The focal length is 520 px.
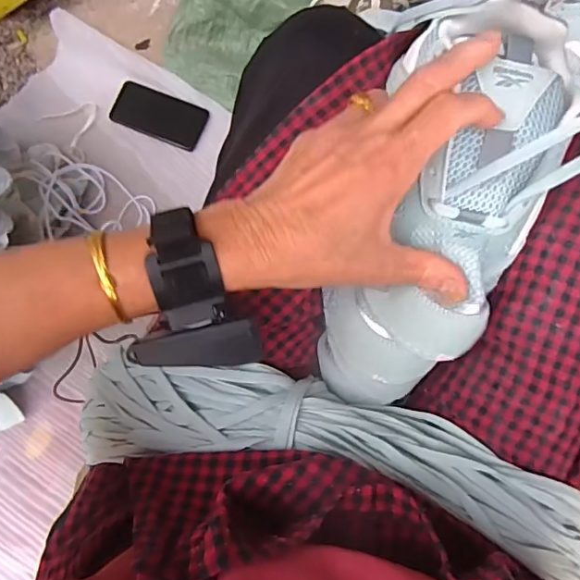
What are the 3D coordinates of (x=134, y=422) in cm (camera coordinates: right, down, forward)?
(-10.5, 8.9, 34.1)

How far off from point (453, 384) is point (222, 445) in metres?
0.17

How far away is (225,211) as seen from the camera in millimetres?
275

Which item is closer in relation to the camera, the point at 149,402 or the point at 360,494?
the point at 360,494

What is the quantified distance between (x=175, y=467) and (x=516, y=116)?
0.940 feet

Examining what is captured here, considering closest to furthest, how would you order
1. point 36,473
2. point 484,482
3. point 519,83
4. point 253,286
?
1. point 253,286
2. point 519,83
3. point 484,482
4. point 36,473

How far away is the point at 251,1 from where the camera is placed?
0.78 meters

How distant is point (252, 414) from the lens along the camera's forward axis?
13.05 inches

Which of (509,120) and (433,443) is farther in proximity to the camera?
(433,443)

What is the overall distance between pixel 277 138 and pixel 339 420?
0.614 ft

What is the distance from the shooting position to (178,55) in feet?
2.75

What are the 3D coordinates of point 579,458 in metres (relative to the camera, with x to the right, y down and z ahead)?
(0.188, 0.111, 0.352)

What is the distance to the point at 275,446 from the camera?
0.33 meters

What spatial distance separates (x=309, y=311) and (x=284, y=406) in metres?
0.07

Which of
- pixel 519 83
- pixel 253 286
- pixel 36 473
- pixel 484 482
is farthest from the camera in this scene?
pixel 36 473

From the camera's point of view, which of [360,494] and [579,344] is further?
[579,344]

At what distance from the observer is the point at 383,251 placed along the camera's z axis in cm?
28.8

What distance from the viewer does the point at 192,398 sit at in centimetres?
33.9

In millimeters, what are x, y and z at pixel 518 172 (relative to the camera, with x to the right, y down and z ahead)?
(131, -68, 308)

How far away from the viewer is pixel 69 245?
9.75 inches

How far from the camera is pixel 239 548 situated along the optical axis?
23.0 centimetres

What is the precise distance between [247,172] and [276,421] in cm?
16.5

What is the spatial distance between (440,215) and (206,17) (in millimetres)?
664
